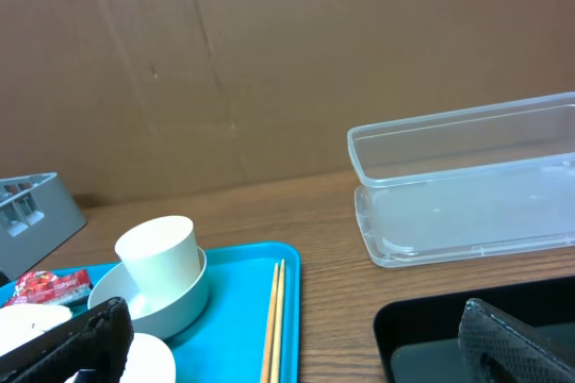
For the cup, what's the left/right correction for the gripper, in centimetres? For the cup: 13.8 centimeters left.
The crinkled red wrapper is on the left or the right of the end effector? It's left for the crinkled red wrapper.
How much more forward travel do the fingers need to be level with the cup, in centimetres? It's 21.4 centimeters.
